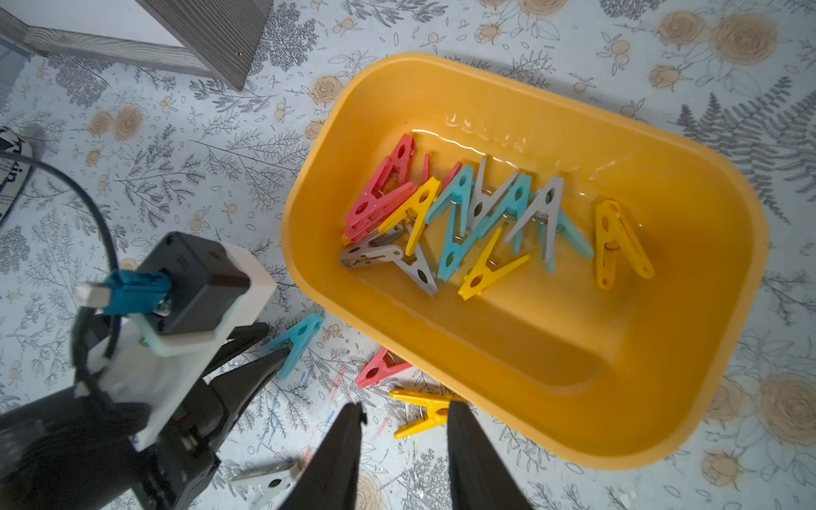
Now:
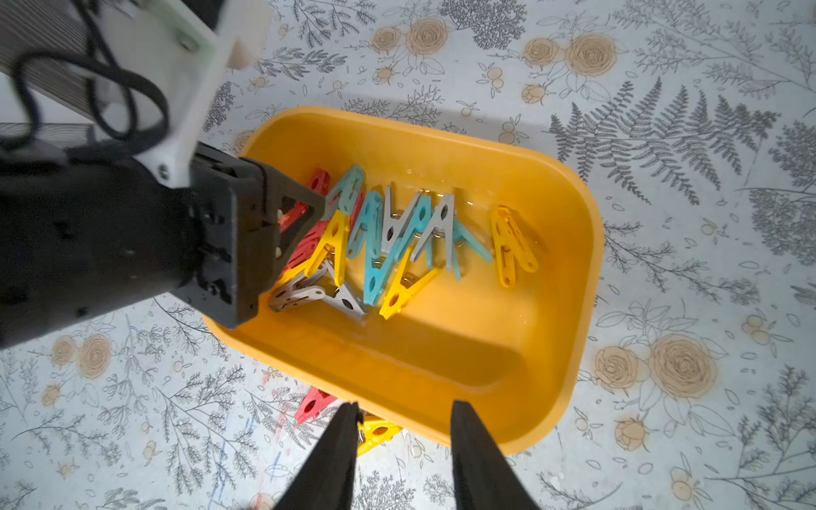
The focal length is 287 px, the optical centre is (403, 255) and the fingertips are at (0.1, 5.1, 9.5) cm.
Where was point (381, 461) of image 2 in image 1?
[438, 441]
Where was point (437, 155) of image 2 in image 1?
[551, 129]
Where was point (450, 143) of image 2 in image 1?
[573, 113]
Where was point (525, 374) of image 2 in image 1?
[613, 385]
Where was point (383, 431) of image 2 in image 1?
[446, 412]
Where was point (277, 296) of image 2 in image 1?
[350, 251]
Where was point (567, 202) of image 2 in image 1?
[715, 207]
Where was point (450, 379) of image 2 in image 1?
[523, 373]
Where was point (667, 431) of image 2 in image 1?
[765, 474]
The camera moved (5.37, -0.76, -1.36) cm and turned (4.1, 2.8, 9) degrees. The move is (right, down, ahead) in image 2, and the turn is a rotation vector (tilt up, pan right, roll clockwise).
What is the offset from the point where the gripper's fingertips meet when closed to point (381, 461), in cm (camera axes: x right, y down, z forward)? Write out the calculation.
Same point in image 1: (438, 441)
Lens distortion: small
Without the rotation = (438, 441) rotated by (-4.1, -2.8, -9) degrees = (457, 463)
Disparity in x = 457 - 381 = 76 px
Pixels from centre = 457 - 403 = 54 px
Depth = (focal length * move right - pixels from centre * move ahead) / disparity = (287 * 5.37 - 54 * (-1.36)) / 76 = (1541.19 - (-73.44)) / 76 = 1614.63 / 76 = 21.2 cm
Right of the camera ~ -1.6 cm
Down from the camera ~ 14.2 cm
From the fingertips = (right, down, depth) - fingertips = (-1.6, 14.2, 21.2) - (0.1, 5.1, 9.5) = (-1.7, 9.1, 11.7) cm
Between the fingers? no
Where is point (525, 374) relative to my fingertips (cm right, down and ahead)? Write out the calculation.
Same point in image 1: (613, 385)
Lens distortion: small
Without the rotation = (613, 385) rotated by (-4.1, -2.8, -9) degrees = (617, 372)
Disparity in x = 617 - 525 = 92 px
Pixels from centre = 617 - 403 = 214 px
Depth = (focal length * move right - pixels from centre * move ahead) / disparity = (287 * 5.37 - 214 * (-1.36)) / 92 = (1541.19 - (-291.04)) / 92 = 1832.23 / 92 = 19.9 cm
Right of the camera ~ 8.5 cm
Down from the camera ~ 7.7 cm
From the fingertips = (right, down, depth) - fingertips = (8.5, 7.7, 19.9) - (0.1, 5.1, 9.5) = (8.4, 2.6, 10.4) cm
Between the fingers? no
